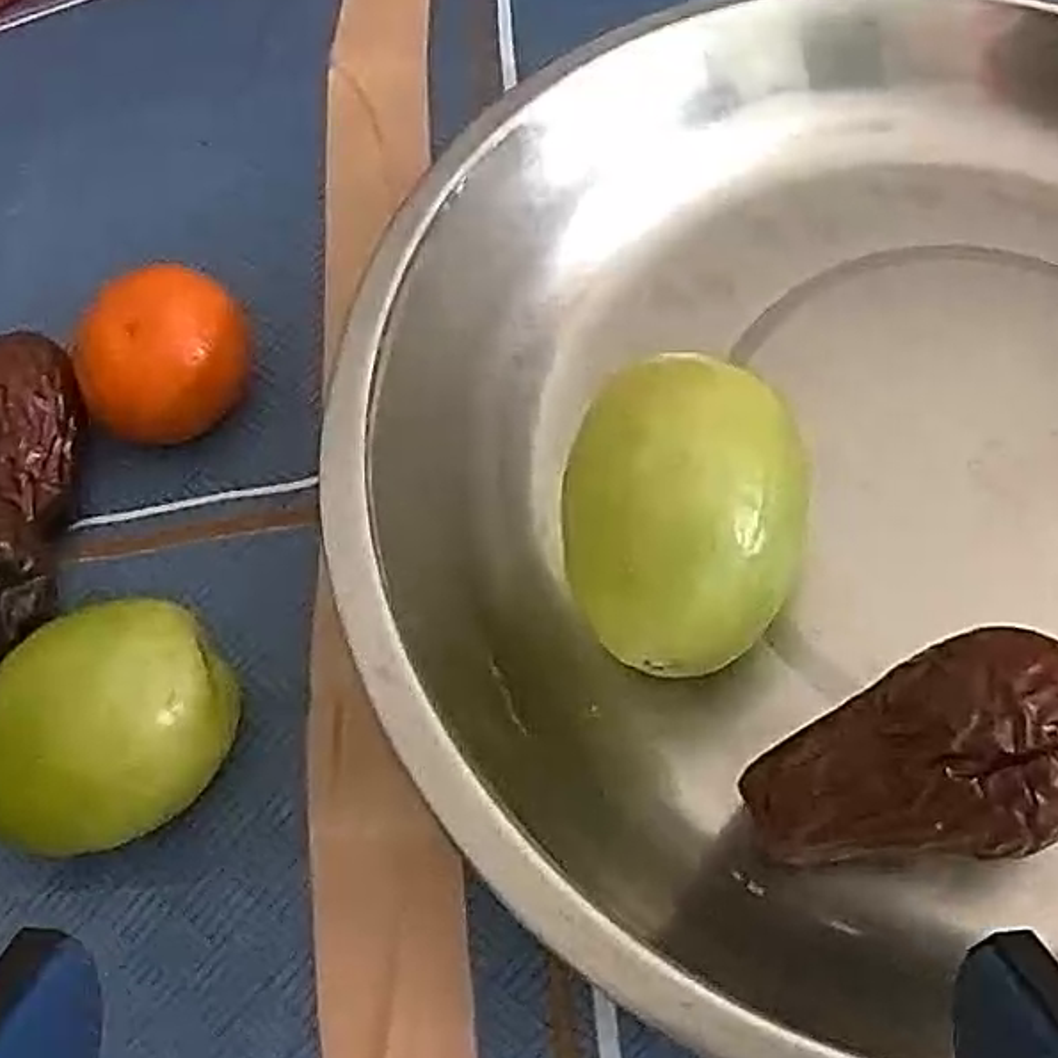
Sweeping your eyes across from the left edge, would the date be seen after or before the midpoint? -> after
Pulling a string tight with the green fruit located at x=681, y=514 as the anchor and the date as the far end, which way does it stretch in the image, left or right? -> right
